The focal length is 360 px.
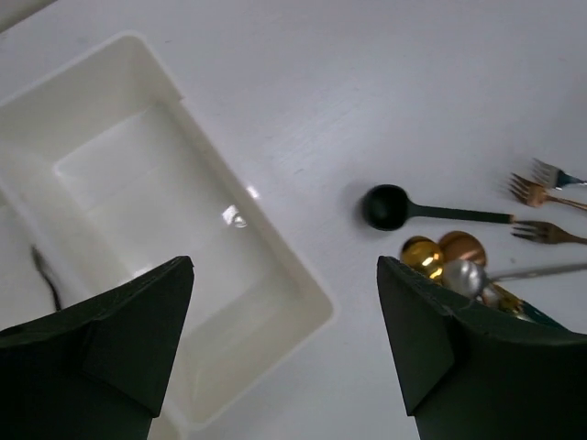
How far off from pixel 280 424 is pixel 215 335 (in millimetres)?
109

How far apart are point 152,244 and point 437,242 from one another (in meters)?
0.29

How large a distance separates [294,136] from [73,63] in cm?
19.4

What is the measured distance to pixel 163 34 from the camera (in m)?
0.35

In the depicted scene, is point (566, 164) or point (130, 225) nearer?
point (130, 225)

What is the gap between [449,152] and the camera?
38.3 centimetres

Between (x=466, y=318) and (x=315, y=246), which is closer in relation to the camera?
(x=466, y=318)

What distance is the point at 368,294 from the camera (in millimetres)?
364

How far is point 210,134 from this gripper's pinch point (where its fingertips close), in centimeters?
15.3

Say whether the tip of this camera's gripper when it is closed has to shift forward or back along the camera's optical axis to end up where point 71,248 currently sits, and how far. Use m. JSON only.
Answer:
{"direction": "forward", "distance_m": 0.114}

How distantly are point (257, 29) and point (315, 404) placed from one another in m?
0.38

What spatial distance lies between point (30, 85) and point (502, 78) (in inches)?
17.52

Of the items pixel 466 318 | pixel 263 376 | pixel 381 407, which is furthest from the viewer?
pixel 381 407

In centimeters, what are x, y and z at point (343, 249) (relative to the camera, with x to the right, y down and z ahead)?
(4.8, 2.5, 36.4)

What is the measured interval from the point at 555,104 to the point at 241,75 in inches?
13.82

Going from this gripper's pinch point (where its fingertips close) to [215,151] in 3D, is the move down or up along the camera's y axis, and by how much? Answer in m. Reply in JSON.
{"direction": "up", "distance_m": 0.073}

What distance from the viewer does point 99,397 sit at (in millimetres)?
81

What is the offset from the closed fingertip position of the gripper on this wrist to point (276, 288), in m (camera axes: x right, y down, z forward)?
(-0.013, 0.045, 0.199)

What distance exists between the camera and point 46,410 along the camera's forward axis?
2.58 inches

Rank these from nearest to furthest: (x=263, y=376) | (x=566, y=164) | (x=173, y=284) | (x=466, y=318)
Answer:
(x=466, y=318), (x=173, y=284), (x=263, y=376), (x=566, y=164)

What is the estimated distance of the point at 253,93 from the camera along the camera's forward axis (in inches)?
14.19

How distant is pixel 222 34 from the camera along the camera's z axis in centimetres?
35.9

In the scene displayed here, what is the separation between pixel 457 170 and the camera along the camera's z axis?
1.257 ft

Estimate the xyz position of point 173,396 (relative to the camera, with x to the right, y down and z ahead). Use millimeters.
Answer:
(-87, 121, 252)

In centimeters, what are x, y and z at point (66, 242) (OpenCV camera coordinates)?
(-17.0, 1.3, 26.2)

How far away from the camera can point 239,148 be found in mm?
356

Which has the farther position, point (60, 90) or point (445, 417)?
point (60, 90)
